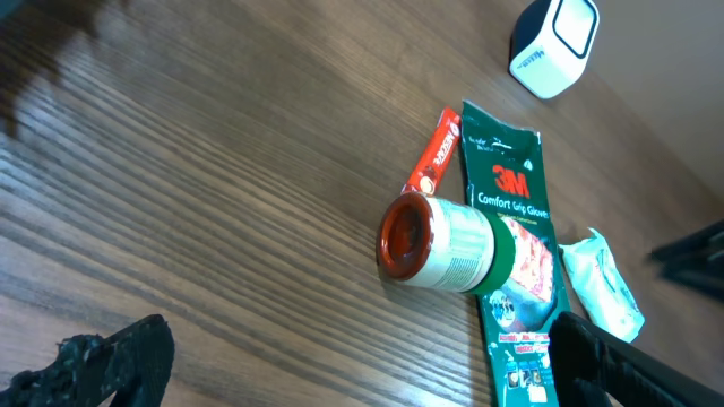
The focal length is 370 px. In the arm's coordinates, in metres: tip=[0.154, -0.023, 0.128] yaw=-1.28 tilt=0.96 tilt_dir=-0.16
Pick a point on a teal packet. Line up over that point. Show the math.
Teal packet: pixel (501, 147)
Spot straight below the gripper: (229, 340)
Offset right in the picture ≈ 0.256 m
Offset up in the picture ≈ 0.200 m
Picture right, in the arm's axes = (cos(yaw), sin(yaw)) = (cos(-1.28), sin(-1.28)) = (0.287, -0.958)
Picture up, in the arm's axes = (-sin(yaw), cos(yaw)) = (0.958, 0.287)
Move = offset right · picture right + offset up · picture up = 0.256 · (0.287, -0.958) + 0.200 · (0.958, 0.287) = (0.265, -0.188) m
New position = tip + move = (0.154, -0.023) + (0.265, -0.188) = (0.419, -0.211) m
Distance to move = √(0.265² + (-0.188)²) = 0.325 m
Already lined up (within 0.02 m)? 0.325 ≥ 0.02, so no
